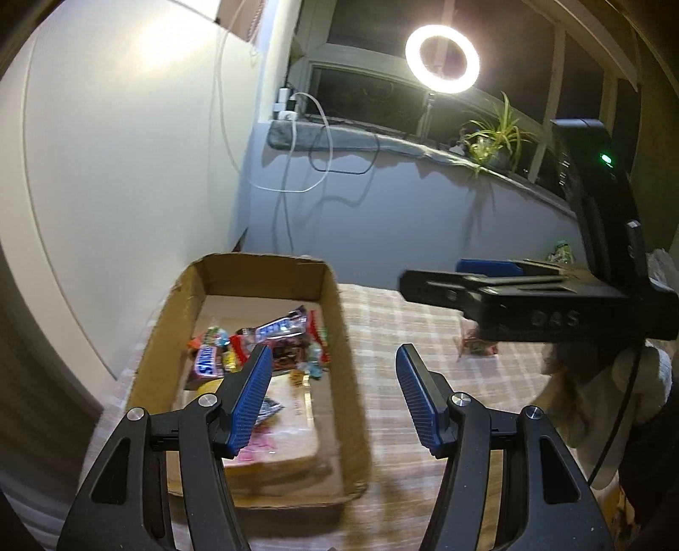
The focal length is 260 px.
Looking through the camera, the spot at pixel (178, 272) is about 36.2 cm away.
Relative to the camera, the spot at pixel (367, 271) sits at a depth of 86.6 cm.
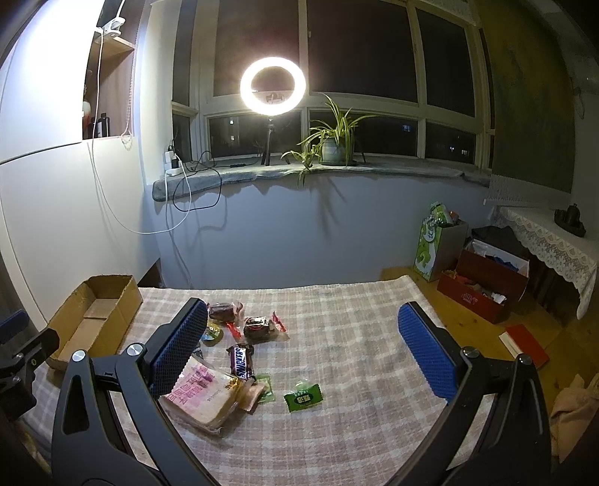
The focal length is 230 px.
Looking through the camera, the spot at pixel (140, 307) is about 38.9 cm away.
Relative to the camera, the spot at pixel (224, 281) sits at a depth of 93.0 cm.
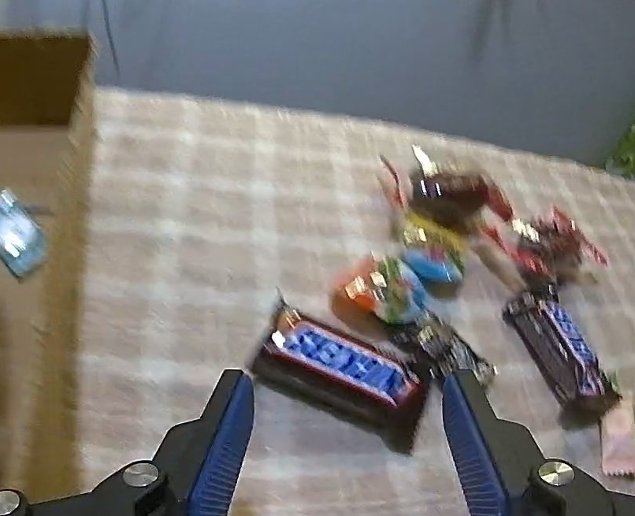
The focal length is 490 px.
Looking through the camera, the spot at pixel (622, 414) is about 20.7 cm away.
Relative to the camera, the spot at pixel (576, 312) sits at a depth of 26.7 cm.
